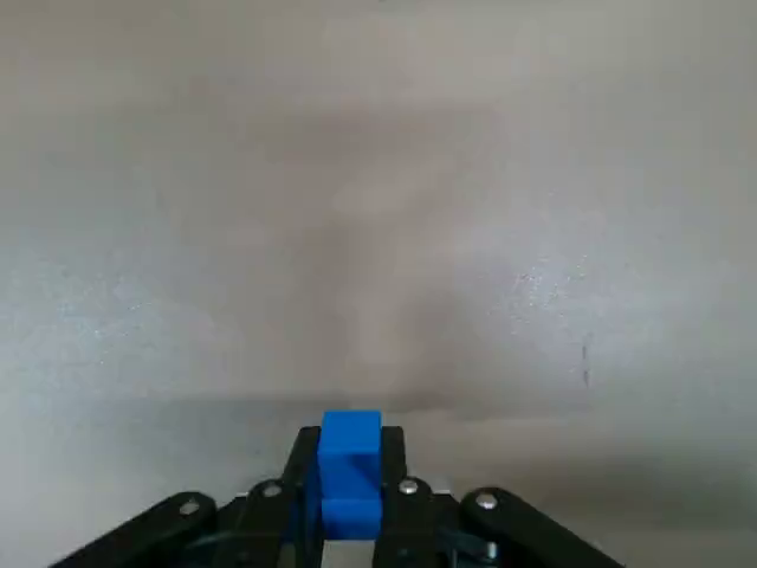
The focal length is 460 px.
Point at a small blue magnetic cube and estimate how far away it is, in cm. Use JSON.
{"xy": [350, 432], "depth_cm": 13.9}
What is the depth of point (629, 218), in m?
0.163
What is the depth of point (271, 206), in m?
0.166
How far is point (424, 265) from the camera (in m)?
0.173
